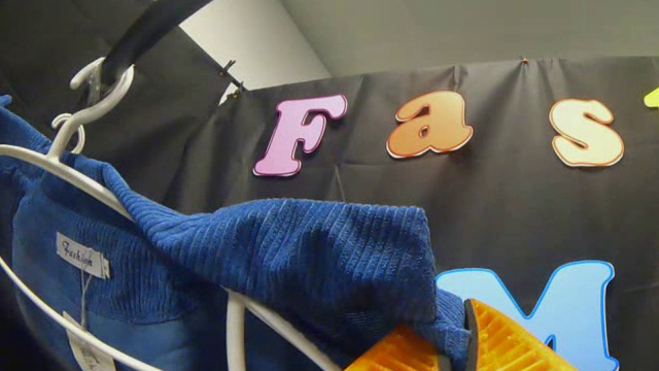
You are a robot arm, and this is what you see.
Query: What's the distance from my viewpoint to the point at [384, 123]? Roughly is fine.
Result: 91 centimeters.
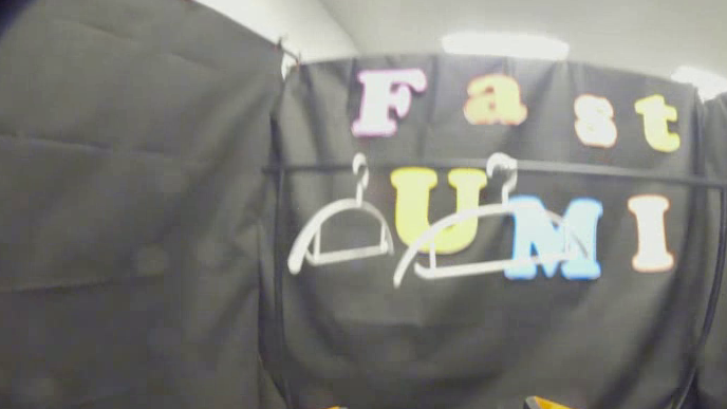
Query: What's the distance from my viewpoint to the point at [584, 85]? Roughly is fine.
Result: 104 centimeters.
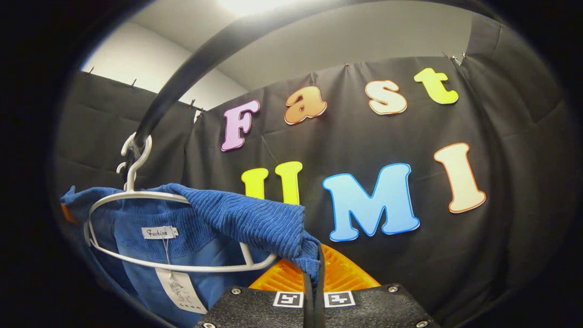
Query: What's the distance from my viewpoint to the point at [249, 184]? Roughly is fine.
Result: 83 centimeters.
